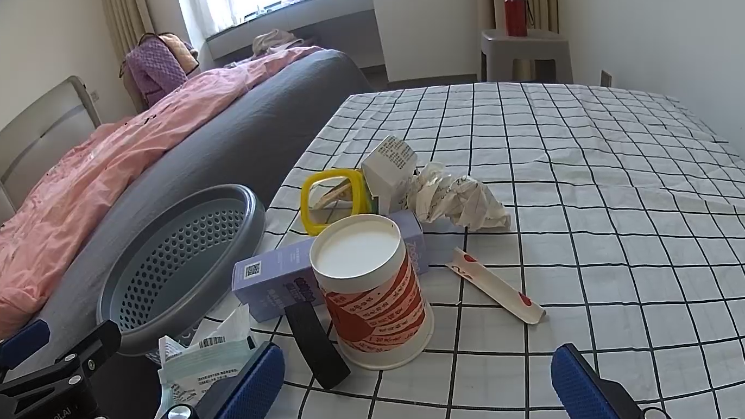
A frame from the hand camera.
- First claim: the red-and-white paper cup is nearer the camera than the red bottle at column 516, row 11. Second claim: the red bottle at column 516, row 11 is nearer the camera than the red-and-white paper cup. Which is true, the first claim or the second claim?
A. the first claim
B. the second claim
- A
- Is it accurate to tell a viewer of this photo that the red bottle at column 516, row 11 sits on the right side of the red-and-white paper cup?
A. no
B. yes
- B
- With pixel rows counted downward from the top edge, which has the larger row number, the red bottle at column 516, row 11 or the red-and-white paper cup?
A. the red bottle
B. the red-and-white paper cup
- B
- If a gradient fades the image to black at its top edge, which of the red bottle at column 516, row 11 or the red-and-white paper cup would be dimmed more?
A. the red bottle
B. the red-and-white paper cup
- A
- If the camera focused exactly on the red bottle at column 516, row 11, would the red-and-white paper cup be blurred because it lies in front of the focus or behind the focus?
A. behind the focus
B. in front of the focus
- B
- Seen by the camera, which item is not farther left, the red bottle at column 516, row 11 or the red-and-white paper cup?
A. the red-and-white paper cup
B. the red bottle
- B
